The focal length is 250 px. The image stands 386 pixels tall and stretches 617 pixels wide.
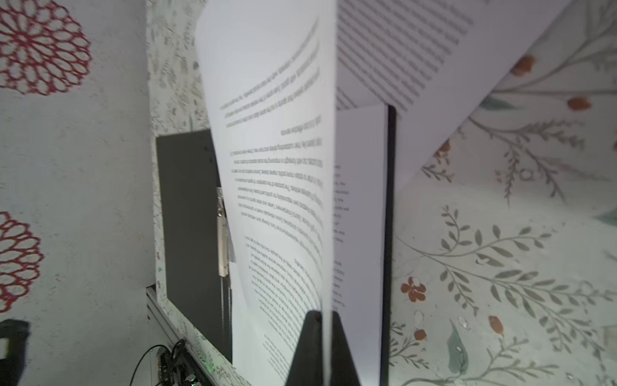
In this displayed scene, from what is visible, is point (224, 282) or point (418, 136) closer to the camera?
point (418, 136)

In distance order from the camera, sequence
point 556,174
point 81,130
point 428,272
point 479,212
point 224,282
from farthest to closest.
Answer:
1. point 81,130
2. point 224,282
3. point 428,272
4. point 479,212
5. point 556,174

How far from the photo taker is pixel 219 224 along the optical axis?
1.010 ft

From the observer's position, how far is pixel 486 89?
0.425ft

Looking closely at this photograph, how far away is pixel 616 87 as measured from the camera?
9.7 centimetres

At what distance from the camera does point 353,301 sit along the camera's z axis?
20.4 cm

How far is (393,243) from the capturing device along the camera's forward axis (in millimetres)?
178

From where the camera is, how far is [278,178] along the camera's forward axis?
0.494 ft

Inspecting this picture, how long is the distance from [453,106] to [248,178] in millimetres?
138

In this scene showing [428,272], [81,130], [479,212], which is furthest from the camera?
[81,130]

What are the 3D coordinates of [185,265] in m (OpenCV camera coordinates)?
(-0.213, 0.117, 0.451)

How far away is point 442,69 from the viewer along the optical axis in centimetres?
14.3

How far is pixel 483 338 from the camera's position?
14.3 centimetres

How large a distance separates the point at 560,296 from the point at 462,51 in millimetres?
132

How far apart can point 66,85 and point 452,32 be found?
655 millimetres

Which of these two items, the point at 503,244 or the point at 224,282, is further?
the point at 224,282

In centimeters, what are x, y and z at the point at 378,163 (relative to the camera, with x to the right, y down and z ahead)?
(5.0, -2.0, 17.3)

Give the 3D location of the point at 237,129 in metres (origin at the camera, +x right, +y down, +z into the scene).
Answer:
(-0.048, -0.041, 0.173)

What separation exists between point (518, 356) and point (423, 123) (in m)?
0.14

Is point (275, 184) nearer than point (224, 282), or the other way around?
point (275, 184)

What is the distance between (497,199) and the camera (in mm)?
131

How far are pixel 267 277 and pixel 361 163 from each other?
4.11 inches
